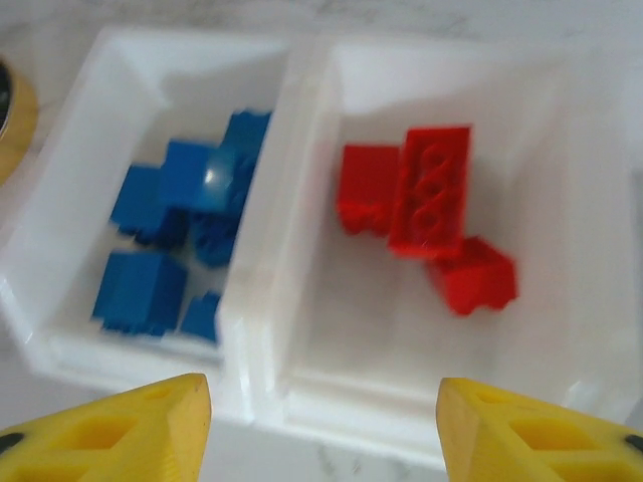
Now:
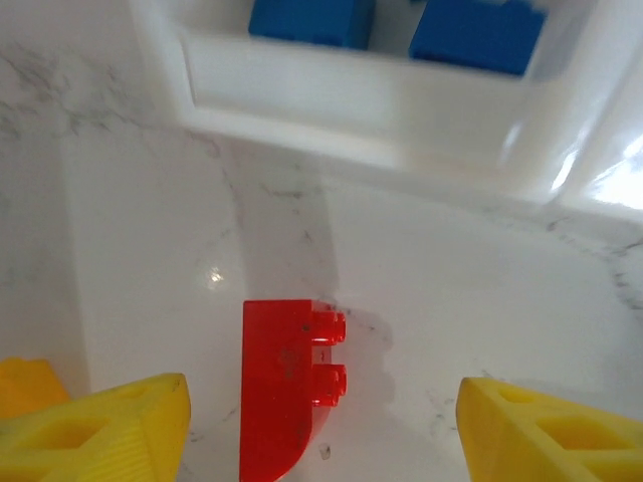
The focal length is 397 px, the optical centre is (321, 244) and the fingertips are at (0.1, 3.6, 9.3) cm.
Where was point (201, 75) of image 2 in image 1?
[60, 354]
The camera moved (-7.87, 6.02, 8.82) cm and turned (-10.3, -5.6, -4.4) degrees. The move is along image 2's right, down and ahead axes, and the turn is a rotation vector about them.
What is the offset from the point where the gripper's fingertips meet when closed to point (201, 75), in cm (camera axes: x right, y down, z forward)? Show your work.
Same point in image 1: (60, 354)
Lens distortion: small
With the camera's turn undone = (60, 354) rotated by (10.3, 5.6, 4.4) degrees = (114, 259)
Parallax in y = 259 − 75 = 184 px
Pixels from centre = 259 − 244 = 15 px
Depth = (focal length × move down − pixels from centre × move ahead) / parallax = (397 × 6.02 − 15 × 8.82) / 184 = (2389.94 − 132.3) / 184 = 2257.64 / 184 = 12.3 cm
Right of the camera = (x − centre x) × depth / focal length = (201 − 321) × 12.3 / 397 = -3.7 cm
Down from the camera = (y − centre y) × depth / focal length = (75 − 244) × 12.3 / 397 = -5.2 cm
From the fingertips = (right, down, depth) − fingertips = (-3.7, -5.2, 12.3) − (0.1, 3.6, 9.3) = (-3.8, -8.8, 3.0) cm
Between the fingers? no
